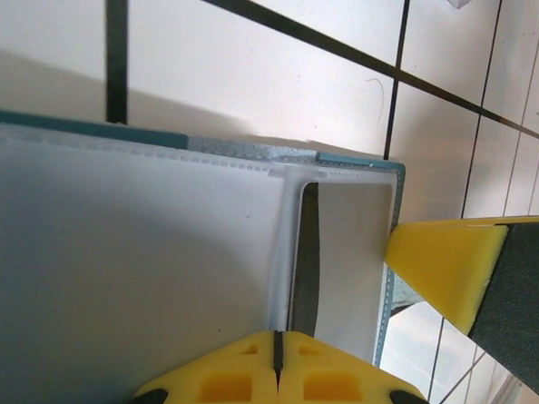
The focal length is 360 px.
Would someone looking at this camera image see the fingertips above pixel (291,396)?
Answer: yes
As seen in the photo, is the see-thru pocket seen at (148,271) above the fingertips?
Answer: yes
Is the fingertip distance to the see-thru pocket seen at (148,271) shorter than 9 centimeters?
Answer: yes
